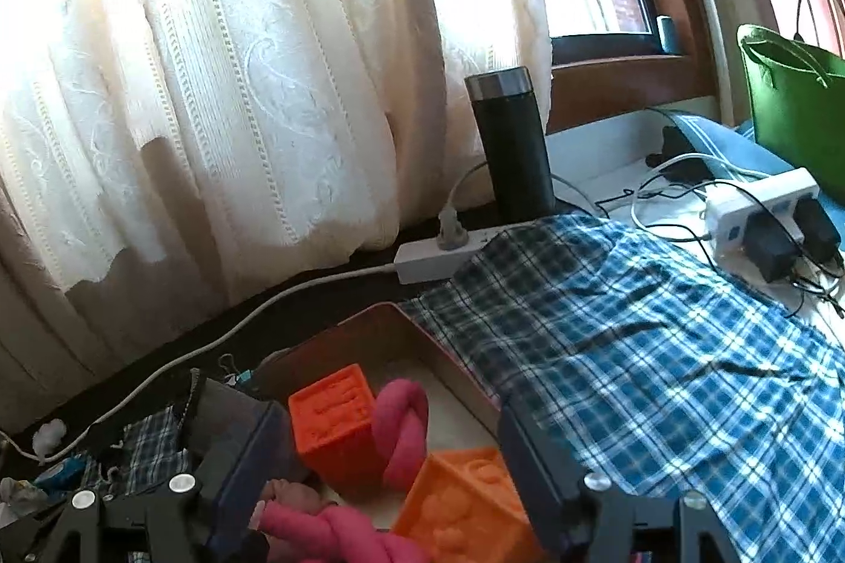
Question: Advising a photographer using on-camera flash on two matching objects: which risks being overexposed, the knotted pink foam tube seen at <401, 411> or the lighter orange block seen at <461, 512>? Return JSON.
Answer: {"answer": "the lighter orange block"}

Question: Suppose the power strip seen at <421, 261> were placed in the knotted pink foam tube seen at <401, 411>'s spot. Would it appear smaller in the camera image than it does now? Return JSON.
Answer: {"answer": "no"}

Question: In a Cartesian frame with y pointing up over the image, would subtracting the y of the knotted pink foam tube seen at <401, 411> from the y of the lighter orange block seen at <461, 512> give a negative or positive number? Return JSON.
Answer: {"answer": "negative"}

